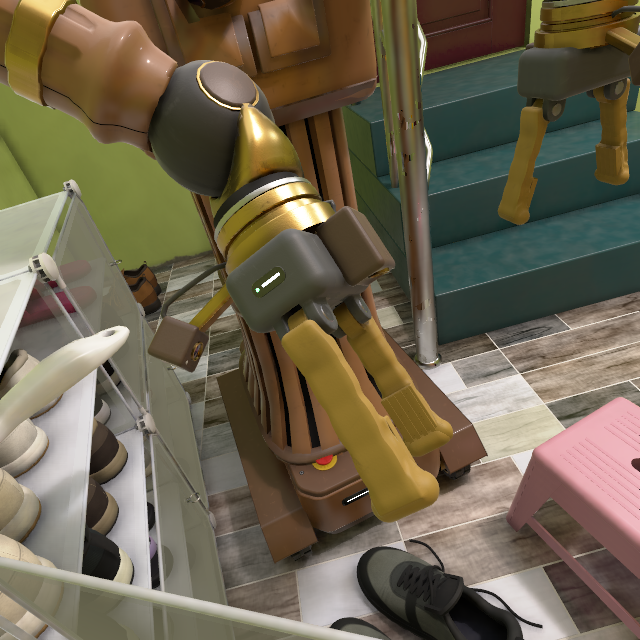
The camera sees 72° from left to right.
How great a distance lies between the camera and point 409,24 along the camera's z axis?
0.767m

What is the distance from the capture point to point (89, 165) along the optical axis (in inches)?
73.24

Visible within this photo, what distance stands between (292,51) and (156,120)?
0.375 metres

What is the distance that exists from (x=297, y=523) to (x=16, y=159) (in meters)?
1.872

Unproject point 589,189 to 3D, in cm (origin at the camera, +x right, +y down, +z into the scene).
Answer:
(83.9, -40.6, 136.8)

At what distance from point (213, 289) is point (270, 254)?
171.7cm

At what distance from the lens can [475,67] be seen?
1.773 metres

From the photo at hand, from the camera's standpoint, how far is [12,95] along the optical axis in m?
1.683

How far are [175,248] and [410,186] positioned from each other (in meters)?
1.487

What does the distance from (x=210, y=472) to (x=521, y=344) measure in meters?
0.902

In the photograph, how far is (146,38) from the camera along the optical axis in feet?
0.744

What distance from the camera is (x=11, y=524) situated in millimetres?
424

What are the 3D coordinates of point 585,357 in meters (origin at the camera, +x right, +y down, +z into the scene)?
(0.691, 0.098, 1.143)

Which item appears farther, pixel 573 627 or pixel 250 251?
pixel 573 627

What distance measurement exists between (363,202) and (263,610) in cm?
149.2

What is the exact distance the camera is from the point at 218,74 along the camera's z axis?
225 millimetres

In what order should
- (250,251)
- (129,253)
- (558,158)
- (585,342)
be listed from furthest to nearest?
(129,253) > (558,158) > (585,342) > (250,251)

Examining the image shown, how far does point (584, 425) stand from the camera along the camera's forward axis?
0.730 meters

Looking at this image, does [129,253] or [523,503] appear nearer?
[523,503]

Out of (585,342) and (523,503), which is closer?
(523,503)

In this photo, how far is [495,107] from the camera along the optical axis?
142.9 centimetres

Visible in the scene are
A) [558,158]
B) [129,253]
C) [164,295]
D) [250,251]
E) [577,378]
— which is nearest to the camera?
[250,251]

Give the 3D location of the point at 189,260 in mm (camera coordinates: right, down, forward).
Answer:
(-639, -291, 2152)
